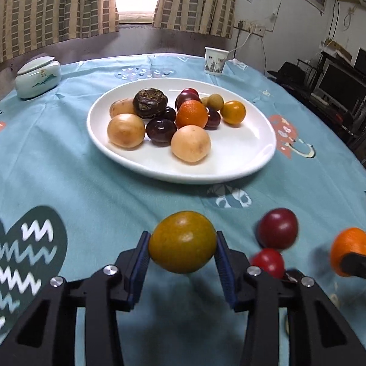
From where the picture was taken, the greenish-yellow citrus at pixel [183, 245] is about 95mm away.
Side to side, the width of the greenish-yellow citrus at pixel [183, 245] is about 36mm.
